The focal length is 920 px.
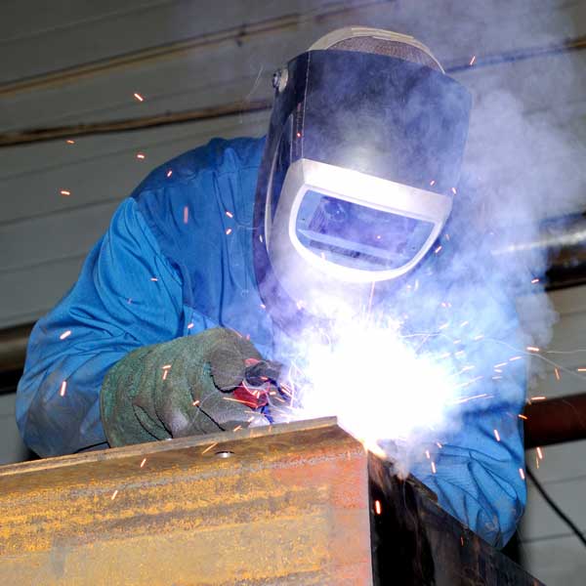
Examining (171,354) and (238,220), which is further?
(238,220)

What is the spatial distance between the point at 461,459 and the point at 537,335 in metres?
1.26

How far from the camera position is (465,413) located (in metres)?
2.08

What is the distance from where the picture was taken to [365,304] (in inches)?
73.5

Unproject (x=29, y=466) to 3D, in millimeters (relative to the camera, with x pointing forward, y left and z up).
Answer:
(1041, 299, -197)

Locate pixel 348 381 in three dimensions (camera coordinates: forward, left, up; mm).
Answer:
(1694, -102, -163)

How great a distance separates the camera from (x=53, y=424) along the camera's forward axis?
6.10ft

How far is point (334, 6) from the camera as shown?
3.49 m

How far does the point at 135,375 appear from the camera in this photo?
151cm

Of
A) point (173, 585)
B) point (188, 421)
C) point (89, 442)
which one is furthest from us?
point (89, 442)

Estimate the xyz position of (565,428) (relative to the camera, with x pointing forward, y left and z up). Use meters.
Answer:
(2.85, -0.85, -0.42)

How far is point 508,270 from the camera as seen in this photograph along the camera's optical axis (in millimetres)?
2576

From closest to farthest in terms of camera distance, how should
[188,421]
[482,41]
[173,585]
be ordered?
[173,585] → [188,421] → [482,41]

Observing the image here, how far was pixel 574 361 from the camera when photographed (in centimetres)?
308

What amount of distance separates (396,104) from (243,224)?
1.83 feet

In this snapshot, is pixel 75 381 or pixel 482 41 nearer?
pixel 75 381

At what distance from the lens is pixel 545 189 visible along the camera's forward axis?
3.03m

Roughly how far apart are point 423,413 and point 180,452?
967mm

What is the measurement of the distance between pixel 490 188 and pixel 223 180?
0.99 m

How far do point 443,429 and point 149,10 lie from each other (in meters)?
2.38

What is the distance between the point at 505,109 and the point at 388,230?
164 cm

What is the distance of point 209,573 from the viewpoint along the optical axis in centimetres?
93
